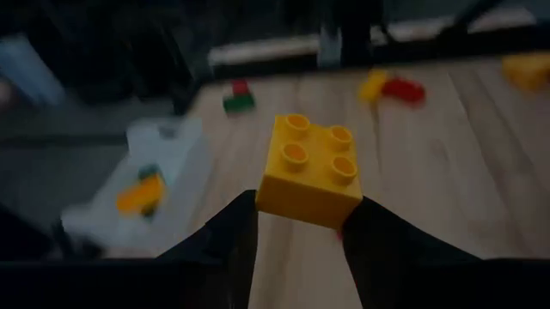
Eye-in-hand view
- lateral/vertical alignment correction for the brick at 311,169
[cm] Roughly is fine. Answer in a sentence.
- In the plane perpendicular to the gripper's axis, the tool must move to align with the brick at 311,169 by 0 cm right and 2 cm up.
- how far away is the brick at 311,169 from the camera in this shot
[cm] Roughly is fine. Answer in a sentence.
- The distance from the camera to the brick at 311,169 is 9 cm.
